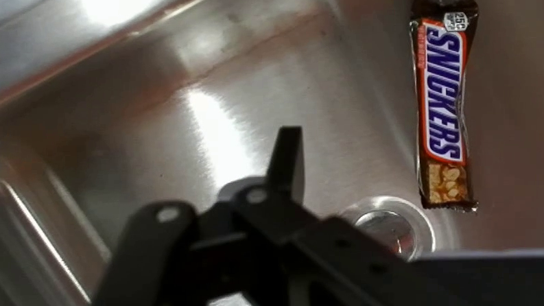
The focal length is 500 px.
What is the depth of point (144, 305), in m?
0.08
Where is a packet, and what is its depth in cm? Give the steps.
Location: (442, 95)
Edge pixels: (443, 3), (443, 208)
Apparent size = 208 - 3 = 205 px
Actual size ≈ 12.2 cm
Depth = focal length · actual size / apparent size = 500 · 12.2 / 205 = 29.8 cm
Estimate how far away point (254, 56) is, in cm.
29.8
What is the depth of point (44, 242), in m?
0.31
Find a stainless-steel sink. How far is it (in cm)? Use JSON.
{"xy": [517, 86], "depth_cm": 29.3}
